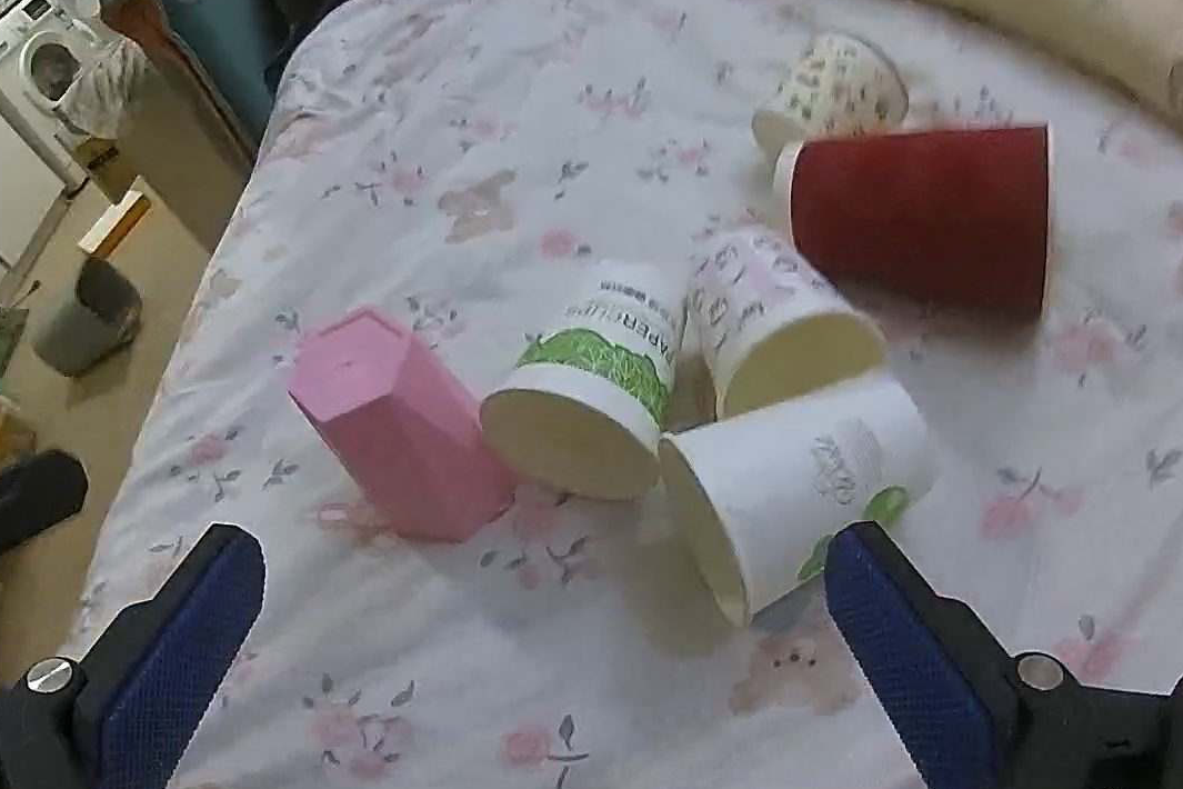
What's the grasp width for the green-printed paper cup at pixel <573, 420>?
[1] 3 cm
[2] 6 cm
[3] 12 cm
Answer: 2
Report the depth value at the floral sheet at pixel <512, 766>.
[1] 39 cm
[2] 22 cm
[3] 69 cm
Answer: 2
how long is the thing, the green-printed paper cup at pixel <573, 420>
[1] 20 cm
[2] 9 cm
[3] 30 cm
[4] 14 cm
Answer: 2
